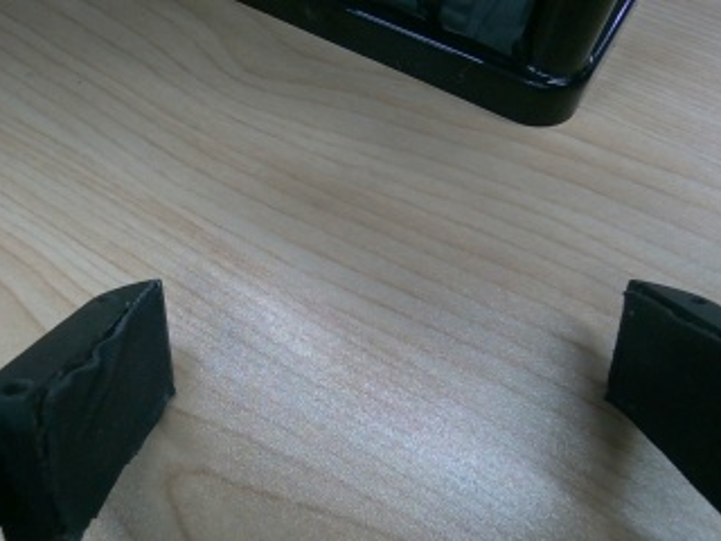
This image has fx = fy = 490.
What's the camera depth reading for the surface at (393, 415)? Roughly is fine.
95 mm
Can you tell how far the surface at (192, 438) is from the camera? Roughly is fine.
92 mm
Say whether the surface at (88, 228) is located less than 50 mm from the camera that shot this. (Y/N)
N
